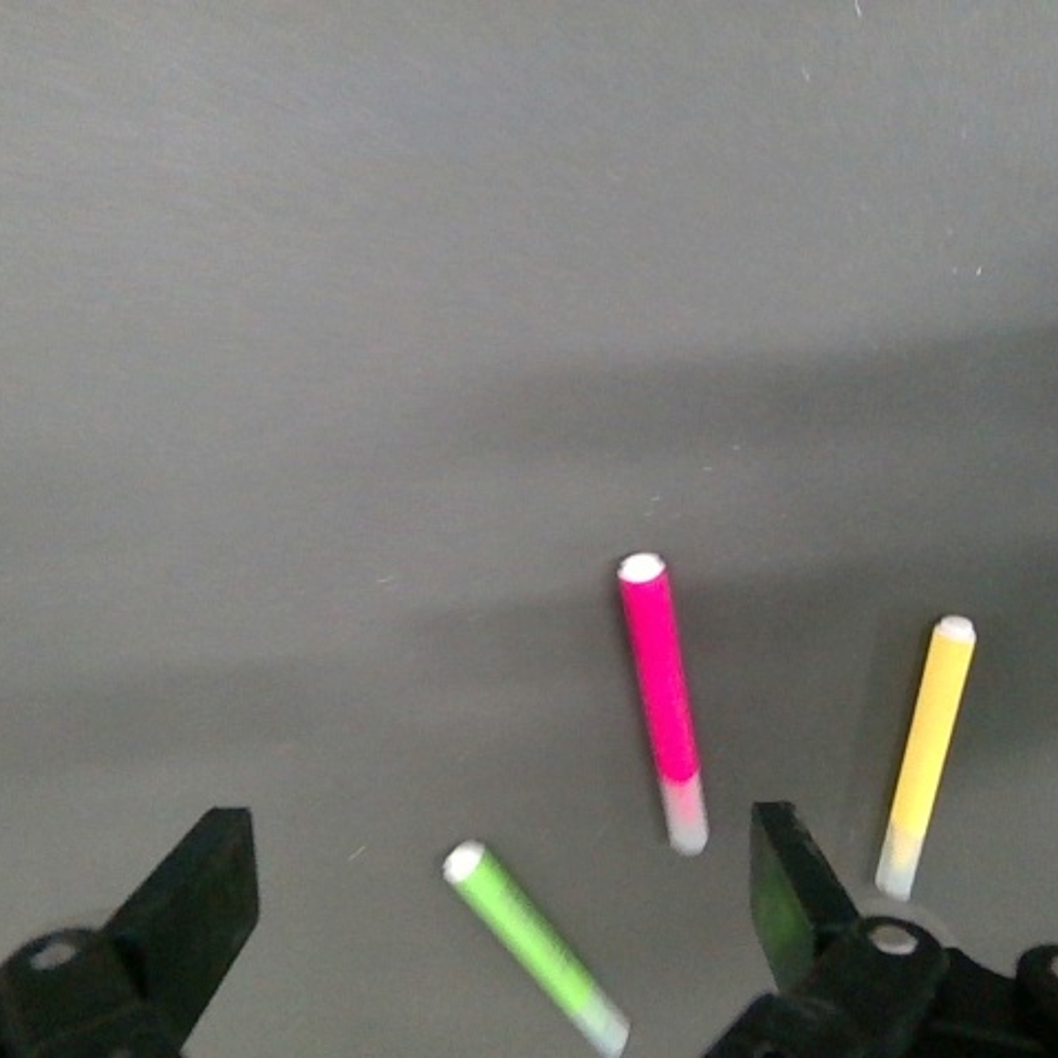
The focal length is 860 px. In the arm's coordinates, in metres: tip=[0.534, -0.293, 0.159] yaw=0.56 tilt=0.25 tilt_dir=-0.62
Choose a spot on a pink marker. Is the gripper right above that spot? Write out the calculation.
Pink marker: at (644, 574)
Spot straight below the gripper: (488, 572)
Offset right in the image ~ 0.056 m
Offset up in the image ~ -0.001 m
Image right, in the arm's axes = (cos(yaw), sin(yaw)) = (cos(0.56), sin(0.56)) = (0.847, 0.531)
Image up, in the arm's axes = (-sin(yaw), cos(yaw)) = (-0.531, 0.847)
Move = offset right * image right + offset up * image up = 0.056 * (0.847, 0.531) + (-0.001) * (-0.531, 0.847) = (0.048, 0.029) m
New position = tip + move = (0.534, -0.293) + (0.048, 0.029) = (0.582, -0.264) m
Distance to move = sqrt(0.048**2 + 0.029**2) = 0.056 m
Lined up (within 0.02 m)? 0.056 >= 0.02, so no
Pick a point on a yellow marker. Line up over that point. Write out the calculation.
Yellow marker: at (953, 640)
Spot straight below the gripper: (488, 572)
Offset right in the image ~ 0.177 m
Offset up in the image ~ -0.033 m
Image right, in the arm's axes = (cos(yaw), sin(yaw)) = (cos(0.56), sin(0.56)) = (0.847, 0.531)
Image up, in the arm's axes = (-sin(yaw), cos(yaw)) = (-0.531, 0.847)
Move = offset right * image right + offset up * image up = 0.177 * (0.847, 0.531) + (-0.033) * (-0.531, 0.847) = (0.167, 0.066) m
New position = tip + move = (0.534, -0.293) + (0.167, 0.066) = (0.701, -0.227) m
Distance to move = sqrt(0.167**2 + 0.066**2) = 0.180 m
Lined up before the move (within 0.02 m)? 0.180 >= 0.02, so no
